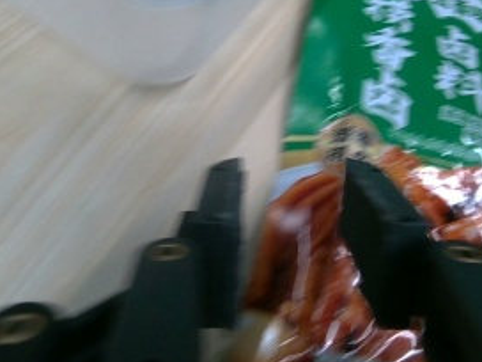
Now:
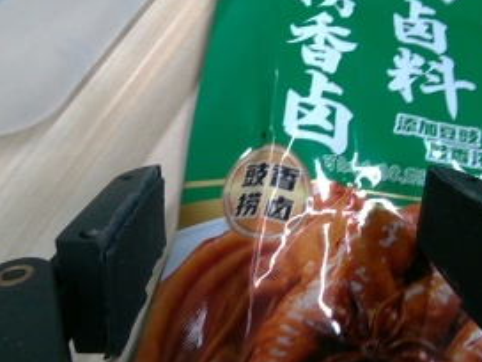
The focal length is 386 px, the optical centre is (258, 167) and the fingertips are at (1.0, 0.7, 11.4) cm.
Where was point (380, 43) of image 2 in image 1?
[428, 55]
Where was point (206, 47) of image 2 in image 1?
[299, 42]
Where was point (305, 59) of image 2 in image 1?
[374, 59]
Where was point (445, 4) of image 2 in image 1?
[476, 33]
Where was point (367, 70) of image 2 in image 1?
[419, 72]
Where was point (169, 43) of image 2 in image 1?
[270, 36]
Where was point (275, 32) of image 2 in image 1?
[354, 37]
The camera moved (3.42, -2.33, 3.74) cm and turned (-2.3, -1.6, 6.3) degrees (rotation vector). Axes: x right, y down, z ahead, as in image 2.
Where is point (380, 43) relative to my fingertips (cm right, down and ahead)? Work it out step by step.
In image 1: (428, 55)
Lens distortion: small
With the camera's turn undone = (428, 55) rotated by (2.3, 1.6, -6.3) degrees = (429, 17)
Disparity in x = 429 − 380 = 49 px
Pixels from centre = 429 − 258 = 171 px
Depth = (focal length × move right − pixels from centre × move ahead) / disparity = (386 × 3.42 − 171 × 3.74) / 49 = (1320.12 − 639.54) / 49 = 680.58 / 49 = 13.9 cm
Right of the camera = (x − centre x) × depth / focal length = (380 − 258) × 13.9 / 386 = 4.4 cm
Down from the camera = (y − centre y) × depth / focal length = (43 − 167) × 13.9 / 386 = -4.5 cm
From the fingertips = (right, down, depth) − fingertips = (4.4, -4.5, 13.9) − (1.0, 0.7, 11.4) = (3.4, -5.2, 2.5) cm
Would closing now pinch that exact spot? no
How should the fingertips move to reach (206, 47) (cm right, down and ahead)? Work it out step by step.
In image 1: (299, 42)
Lens distortion: small
With the camera's turn undone = (299, 42) rotated by (2.3, 1.6, -6.3) degrees = (295, 20)
Disparity in x = 295 − 206 = 89 px
Pixels from centre = 295 − 258 = 37 px
Depth = (focal length × move right − pixels from centre × move ahead) / disparity = (386 × 3.42 − 37 × 3.74) / 89 = (1320.12 − 138.38) / 89 = 1181.74 / 89 = 13.3 cm
Right of the camera = (x − centre x) × depth / focal length = (206 − 258) × 13.3 / 386 = -1.8 cm
Down from the camera = (y − centre y) × depth / focal length = (47 − 167) × 13.3 / 386 = -4.1 cm
From the fingertips = (right, down, depth) − fingertips = (-1.8, -4.1, 13.3) − (1.0, 0.7, 11.4) = (-2.8, -4.8, 1.9) cm
Would closing now pinch that exact spot? no
